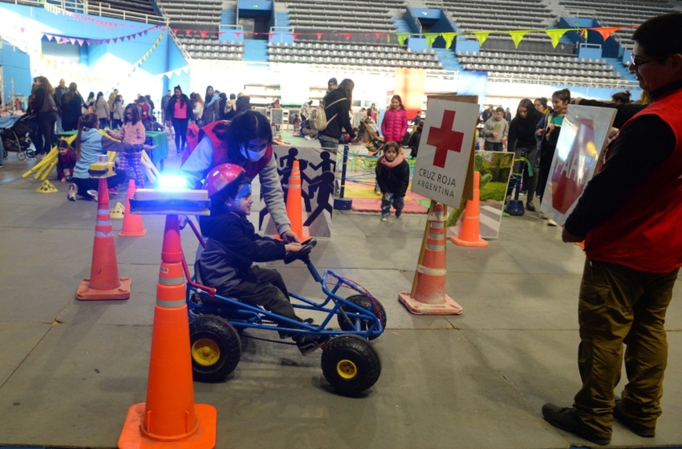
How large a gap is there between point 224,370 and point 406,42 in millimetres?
31419

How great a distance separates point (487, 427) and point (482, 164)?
17.6 feet

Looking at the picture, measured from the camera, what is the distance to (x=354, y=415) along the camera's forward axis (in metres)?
3.16

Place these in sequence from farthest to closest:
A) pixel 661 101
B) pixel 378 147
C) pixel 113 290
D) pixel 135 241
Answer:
pixel 378 147 → pixel 135 241 → pixel 113 290 → pixel 661 101

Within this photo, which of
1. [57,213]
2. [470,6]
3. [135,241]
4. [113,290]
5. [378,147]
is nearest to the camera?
[113,290]

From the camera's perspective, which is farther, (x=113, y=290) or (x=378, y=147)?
(x=378, y=147)

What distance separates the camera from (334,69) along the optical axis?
28.7 meters

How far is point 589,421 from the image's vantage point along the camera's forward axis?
3023 millimetres

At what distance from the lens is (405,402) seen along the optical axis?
3.33m

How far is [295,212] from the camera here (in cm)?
675

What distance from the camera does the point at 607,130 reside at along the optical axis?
318 cm

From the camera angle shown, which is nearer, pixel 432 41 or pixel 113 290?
pixel 113 290

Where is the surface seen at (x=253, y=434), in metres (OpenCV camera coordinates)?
(-0.43, 1.04, 2.90)

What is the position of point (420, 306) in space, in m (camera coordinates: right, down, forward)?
(0.66, 0.67, 4.80)

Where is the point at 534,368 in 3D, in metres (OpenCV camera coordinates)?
(1.29, 0.96, 3.88)

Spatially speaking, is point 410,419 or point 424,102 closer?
point 410,419

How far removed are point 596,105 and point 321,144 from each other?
250 inches

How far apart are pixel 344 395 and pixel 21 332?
2.26 m

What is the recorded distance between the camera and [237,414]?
10.1 feet

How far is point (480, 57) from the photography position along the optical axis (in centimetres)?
3219

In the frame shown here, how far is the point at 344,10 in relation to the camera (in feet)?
118

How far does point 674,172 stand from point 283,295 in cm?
228

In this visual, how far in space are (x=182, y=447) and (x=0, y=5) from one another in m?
22.0
